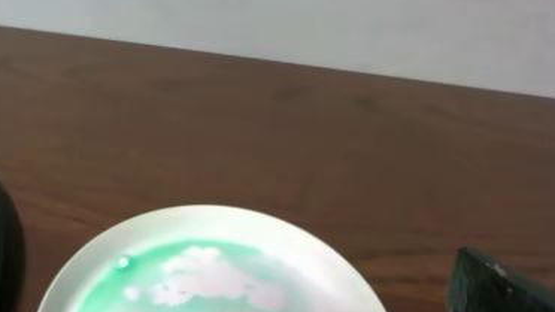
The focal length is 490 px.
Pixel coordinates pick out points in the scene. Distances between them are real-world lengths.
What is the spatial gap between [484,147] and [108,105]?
37.4 cm

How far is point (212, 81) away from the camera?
1.778 ft

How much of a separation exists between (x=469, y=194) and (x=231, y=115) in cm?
22.3

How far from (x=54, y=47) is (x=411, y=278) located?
47.0 cm

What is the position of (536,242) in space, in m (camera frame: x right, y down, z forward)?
(0.191, 0.063, 0.403)

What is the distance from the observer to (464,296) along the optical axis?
0.10 m

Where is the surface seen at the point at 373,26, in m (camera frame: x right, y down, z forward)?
(0.111, -0.154, 0.583)

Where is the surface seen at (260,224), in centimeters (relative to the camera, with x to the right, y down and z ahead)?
(-1.3, 4.4, 32.4)

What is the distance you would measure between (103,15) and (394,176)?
397mm

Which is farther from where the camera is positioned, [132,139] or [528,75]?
[528,75]

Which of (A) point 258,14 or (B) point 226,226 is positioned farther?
(A) point 258,14

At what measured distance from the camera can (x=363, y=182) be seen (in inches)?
16.93

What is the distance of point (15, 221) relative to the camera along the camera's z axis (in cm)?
32.2

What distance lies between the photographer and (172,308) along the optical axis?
10.93 inches

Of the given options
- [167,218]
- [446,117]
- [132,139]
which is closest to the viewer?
[167,218]

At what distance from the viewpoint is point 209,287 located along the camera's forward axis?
0.962 feet

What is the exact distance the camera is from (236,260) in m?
0.31

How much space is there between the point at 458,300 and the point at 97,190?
315mm

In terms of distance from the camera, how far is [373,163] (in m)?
0.46

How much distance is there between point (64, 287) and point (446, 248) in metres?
0.27

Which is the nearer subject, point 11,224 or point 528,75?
point 11,224

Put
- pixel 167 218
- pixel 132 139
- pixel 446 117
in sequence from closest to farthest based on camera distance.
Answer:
pixel 167 218 < pixel 132 139 < pixel 446 117

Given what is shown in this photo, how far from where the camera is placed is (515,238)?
1.318ft
